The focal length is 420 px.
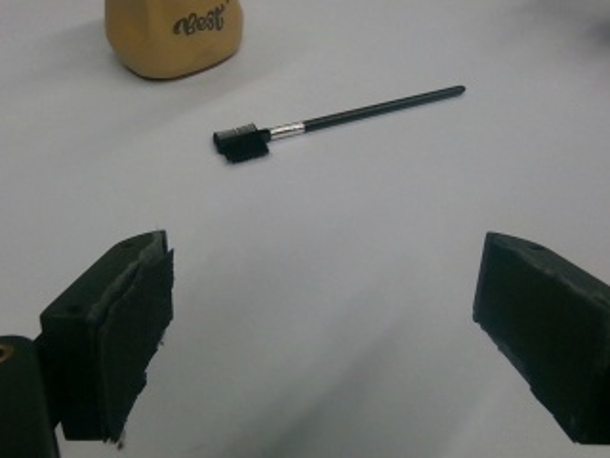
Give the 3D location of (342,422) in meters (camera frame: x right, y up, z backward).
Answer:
(0.013, -0.068, -0.146)

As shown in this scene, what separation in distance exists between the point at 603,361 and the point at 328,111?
0.688 feet

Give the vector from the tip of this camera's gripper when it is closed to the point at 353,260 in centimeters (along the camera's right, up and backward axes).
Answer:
(1.7, -0.7, -7.5)

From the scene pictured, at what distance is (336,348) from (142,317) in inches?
3.90

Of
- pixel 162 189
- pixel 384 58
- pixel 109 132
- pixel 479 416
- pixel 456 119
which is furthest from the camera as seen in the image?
pixel 384 58

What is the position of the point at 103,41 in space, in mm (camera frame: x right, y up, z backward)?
(-138, 129, -277)

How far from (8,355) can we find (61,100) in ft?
0.736

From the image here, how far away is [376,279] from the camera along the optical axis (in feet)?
0.603

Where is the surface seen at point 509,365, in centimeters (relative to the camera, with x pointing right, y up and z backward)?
(8.0, -5.4, -16.5)

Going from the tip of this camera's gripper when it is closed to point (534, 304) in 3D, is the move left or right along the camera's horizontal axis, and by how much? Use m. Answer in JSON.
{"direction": "right", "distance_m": 0.039}

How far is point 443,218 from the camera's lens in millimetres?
209

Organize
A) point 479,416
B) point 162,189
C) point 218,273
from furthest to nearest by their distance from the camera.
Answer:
point 162,189 → point 218,273 → point 479,416

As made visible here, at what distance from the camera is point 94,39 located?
0.278 m

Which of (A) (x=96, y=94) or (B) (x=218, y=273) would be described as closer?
(B) (x=218, y=273)

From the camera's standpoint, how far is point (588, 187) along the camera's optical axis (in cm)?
23.2

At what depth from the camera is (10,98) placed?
235 mm

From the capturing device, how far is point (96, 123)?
228 millimetres

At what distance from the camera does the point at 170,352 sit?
0.155 meters

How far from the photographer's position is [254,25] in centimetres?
30.6

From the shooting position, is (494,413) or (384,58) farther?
(384,58)

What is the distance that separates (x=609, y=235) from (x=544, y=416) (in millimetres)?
109

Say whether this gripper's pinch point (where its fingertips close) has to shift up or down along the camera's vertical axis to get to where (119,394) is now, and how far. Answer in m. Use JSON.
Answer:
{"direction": "down", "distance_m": 0.021}

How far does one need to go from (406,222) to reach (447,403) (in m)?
0.085

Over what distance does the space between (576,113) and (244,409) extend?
27.3cm

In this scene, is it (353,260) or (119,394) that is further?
(353,260)

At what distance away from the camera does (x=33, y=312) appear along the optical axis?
6.27 inches

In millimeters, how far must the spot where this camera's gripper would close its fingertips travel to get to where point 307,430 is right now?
69
